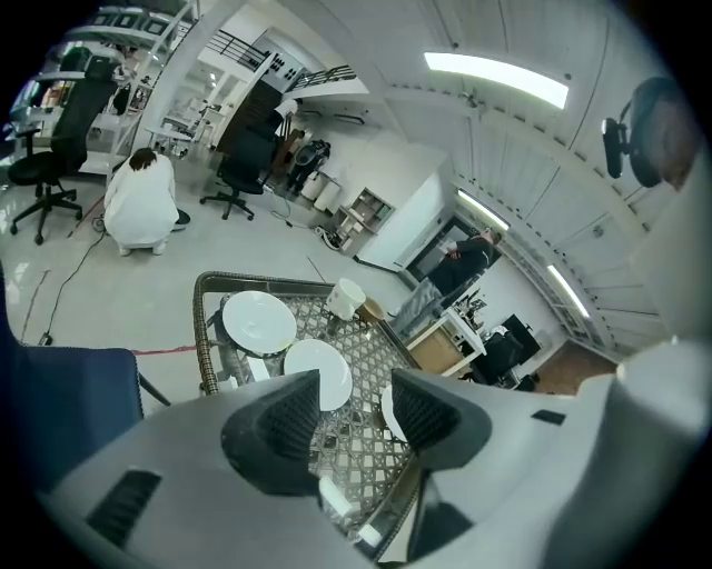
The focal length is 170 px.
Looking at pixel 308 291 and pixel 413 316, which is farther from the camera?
pixel 413 316

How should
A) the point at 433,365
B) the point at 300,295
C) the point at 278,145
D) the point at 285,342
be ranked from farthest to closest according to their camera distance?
the point at 278,145, the point at 433,365, the point at 300,295, the point at 285,342

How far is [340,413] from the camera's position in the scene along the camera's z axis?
0.29m

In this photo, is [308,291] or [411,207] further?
[411,207]

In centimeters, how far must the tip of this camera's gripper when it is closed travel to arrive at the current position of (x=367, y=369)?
36.9

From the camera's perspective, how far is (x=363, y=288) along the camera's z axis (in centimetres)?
264.7

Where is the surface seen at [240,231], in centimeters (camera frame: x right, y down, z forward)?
(-124.6, -60.4, 162.3)

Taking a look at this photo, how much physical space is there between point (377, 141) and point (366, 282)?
3384mm

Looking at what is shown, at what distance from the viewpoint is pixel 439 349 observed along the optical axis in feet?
5.56

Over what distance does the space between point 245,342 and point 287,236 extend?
2.31m

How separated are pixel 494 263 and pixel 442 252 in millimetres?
1510

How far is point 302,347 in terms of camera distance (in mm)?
331

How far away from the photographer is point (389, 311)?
8.679 ft

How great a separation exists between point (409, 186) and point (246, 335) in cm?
348.4

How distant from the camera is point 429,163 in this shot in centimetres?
259.0

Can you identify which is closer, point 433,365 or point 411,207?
point 433,365

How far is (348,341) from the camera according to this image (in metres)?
0.47

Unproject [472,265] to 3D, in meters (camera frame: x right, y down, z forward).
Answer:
(1.086, -0.187, 1.325)

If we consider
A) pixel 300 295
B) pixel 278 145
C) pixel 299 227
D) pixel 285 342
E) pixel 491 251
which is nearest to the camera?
pixel 285 342

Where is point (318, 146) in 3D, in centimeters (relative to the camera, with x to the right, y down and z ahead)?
(-68.9, -286.4, 280.7)

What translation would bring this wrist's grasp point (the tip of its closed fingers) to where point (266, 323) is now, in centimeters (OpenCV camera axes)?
(-18.7, 2.7, 21.3)

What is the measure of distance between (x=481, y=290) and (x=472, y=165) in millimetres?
3167

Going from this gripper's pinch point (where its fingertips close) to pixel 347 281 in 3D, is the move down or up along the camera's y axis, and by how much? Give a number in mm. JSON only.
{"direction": "up", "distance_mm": 66}

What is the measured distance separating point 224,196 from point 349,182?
2795 millimetres

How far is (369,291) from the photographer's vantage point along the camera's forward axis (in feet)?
8.96

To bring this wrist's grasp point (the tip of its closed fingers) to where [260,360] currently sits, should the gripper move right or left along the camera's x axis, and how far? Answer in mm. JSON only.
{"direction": "left", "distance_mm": 176}

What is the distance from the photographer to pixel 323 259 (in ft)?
8.18
